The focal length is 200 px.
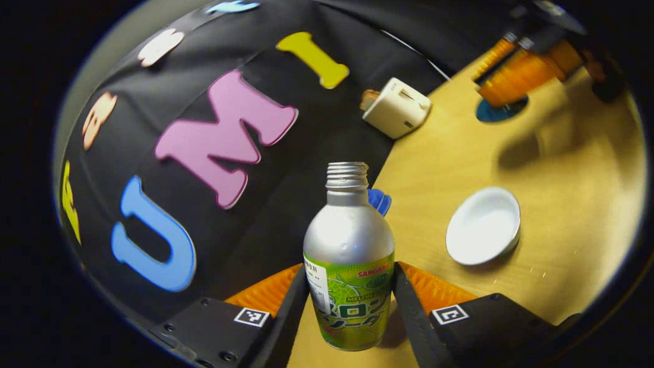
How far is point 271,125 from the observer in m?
0.545

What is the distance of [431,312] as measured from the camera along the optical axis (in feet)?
0.217

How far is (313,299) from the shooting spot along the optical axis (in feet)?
0.414

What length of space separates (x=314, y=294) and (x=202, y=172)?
0.495m

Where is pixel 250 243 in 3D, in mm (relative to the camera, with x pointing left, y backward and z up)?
(212, -498, -187)

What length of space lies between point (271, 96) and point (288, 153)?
22.2cm

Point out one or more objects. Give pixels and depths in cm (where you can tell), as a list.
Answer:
- water bottle (350, 257)
- teacup (483, 225): 11.1 cm

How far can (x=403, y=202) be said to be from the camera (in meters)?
0.392

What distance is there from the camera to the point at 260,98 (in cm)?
53.9

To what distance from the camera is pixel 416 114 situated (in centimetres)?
53.5

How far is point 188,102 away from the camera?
47.0 cm

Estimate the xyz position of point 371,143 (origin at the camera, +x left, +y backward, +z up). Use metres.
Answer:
(-0.155, -0.673, 0.160)

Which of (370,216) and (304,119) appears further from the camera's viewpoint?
(304,119)

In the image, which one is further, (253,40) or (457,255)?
(253,40)

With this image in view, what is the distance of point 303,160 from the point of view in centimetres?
57.8

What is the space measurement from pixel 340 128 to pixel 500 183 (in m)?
0.539

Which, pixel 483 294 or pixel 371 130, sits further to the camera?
pixel 371 130

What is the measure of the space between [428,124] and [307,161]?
0.381 meters
